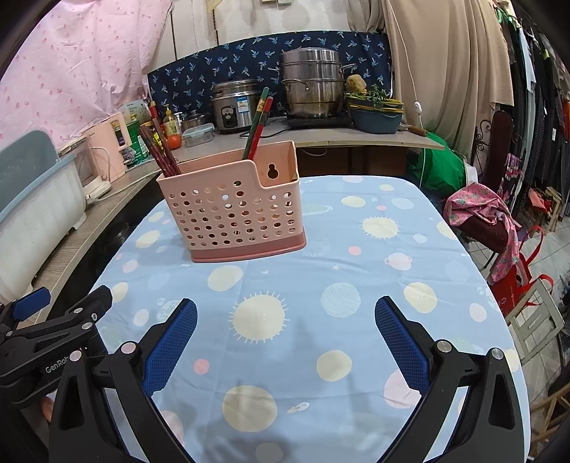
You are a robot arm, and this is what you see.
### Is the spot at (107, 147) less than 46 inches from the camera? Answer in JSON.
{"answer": true}

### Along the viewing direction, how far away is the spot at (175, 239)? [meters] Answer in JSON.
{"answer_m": 0.390}

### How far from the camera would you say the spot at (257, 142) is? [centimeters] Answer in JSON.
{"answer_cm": 26.7}

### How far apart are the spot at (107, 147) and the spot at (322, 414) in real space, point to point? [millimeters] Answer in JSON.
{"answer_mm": 931}

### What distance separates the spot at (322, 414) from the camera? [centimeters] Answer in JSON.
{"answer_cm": 15.2}

